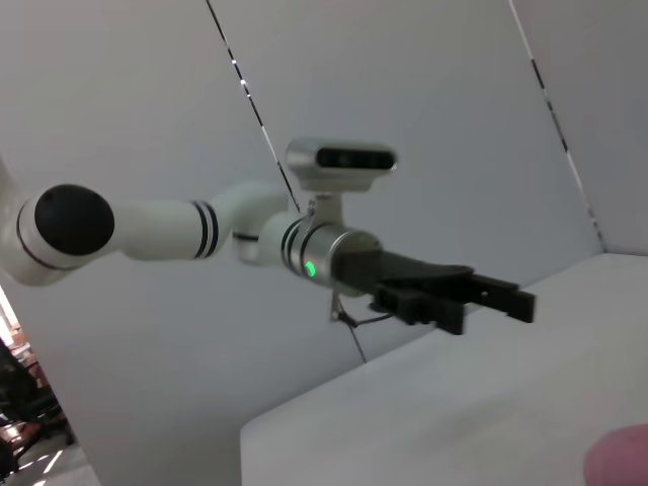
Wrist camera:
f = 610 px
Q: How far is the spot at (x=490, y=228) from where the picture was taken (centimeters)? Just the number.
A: 92.5
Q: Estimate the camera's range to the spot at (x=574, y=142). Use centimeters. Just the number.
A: 89.8
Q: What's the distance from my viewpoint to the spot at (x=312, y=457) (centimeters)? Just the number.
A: 66.5
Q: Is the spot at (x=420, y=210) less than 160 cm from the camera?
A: yes
